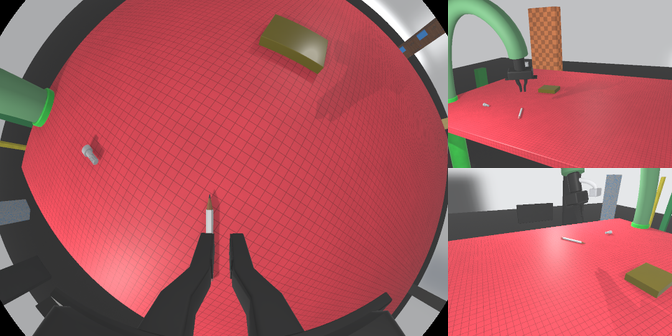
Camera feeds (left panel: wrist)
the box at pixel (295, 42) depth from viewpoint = 169 mm.
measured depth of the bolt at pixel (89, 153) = 169 mm.
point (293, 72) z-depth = 187 mm.
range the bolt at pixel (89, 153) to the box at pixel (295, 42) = 333 mm.
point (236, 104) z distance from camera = 185 mm.
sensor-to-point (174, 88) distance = 186 mm.
